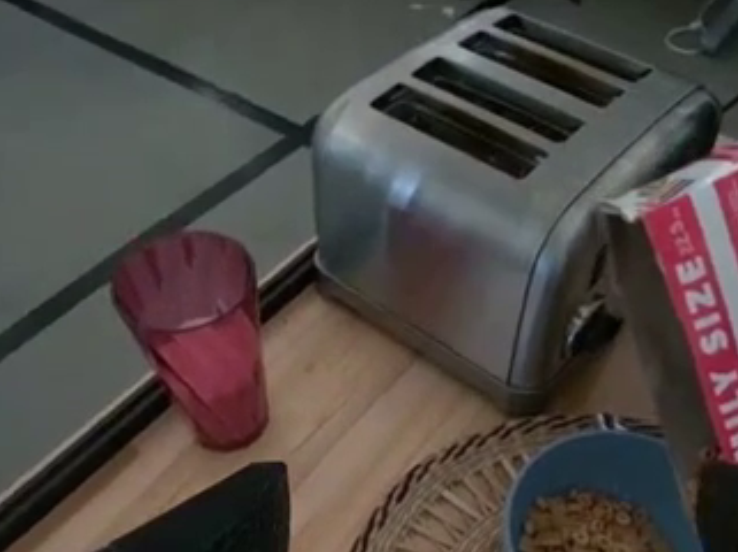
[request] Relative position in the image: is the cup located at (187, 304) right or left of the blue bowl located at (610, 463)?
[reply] left
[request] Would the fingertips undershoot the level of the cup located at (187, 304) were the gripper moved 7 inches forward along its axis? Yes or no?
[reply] yes
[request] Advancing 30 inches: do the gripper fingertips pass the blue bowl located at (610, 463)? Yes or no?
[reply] yes
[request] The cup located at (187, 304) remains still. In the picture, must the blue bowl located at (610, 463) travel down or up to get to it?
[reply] up
